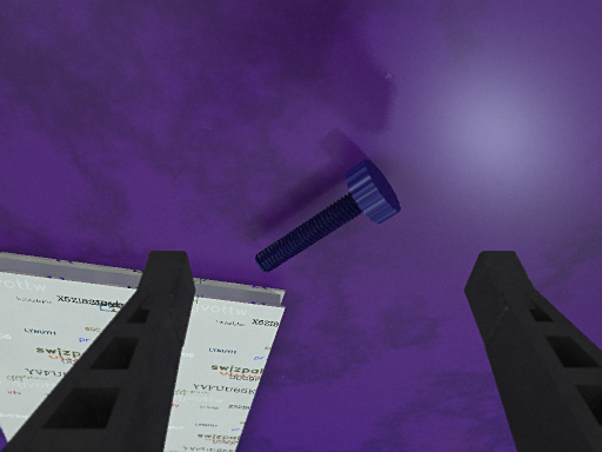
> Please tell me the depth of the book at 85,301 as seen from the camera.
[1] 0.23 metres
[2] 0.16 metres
2
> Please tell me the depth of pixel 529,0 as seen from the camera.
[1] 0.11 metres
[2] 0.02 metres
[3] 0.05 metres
1
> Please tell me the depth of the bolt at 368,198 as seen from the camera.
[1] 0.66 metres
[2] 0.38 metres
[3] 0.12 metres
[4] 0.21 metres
3
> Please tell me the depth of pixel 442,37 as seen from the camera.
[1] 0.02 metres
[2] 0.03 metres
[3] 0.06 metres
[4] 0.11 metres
4
